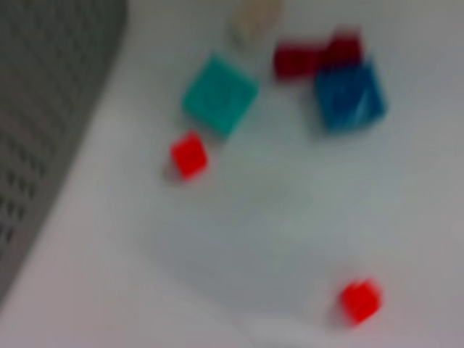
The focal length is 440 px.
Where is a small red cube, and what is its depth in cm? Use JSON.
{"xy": [189, 155], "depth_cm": 22.8}
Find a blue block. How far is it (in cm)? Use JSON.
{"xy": [221, 94], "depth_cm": 23.4}
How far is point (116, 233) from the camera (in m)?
0.228
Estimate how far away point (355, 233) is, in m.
0.230
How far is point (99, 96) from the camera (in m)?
0.229
